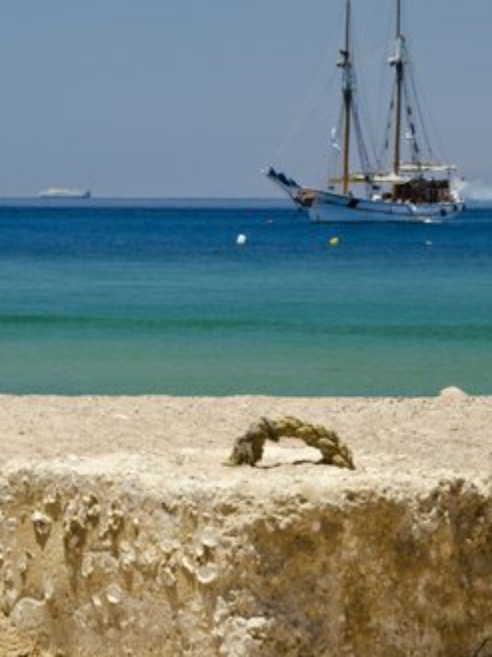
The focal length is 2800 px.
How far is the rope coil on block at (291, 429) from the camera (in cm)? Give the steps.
Endpoints: (228, 456), (353, 459)
Real size ≈ 35.6 cm
Size in the image = √((353 - 228)² + (459 - 456)²) = 125 px
Distance from the camera = focal length · real size / size in the image = 2800 · 35.6 / 125 = 797.4 cm
